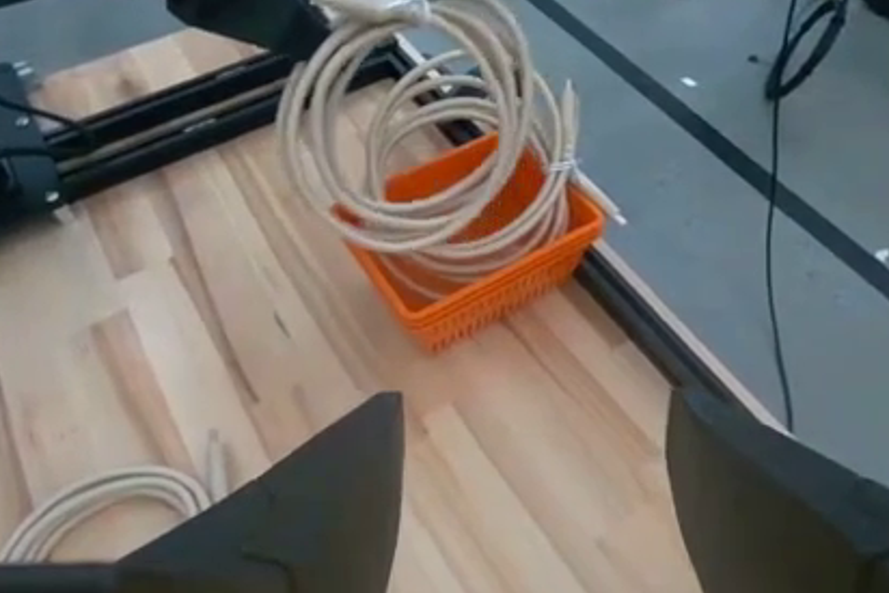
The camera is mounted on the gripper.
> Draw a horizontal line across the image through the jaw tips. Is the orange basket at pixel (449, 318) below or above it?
above
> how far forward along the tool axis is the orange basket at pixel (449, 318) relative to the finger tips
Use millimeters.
323 millimeters
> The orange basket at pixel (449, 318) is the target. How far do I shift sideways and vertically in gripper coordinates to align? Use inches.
left: 1.1 inches, down: 4.4 inches
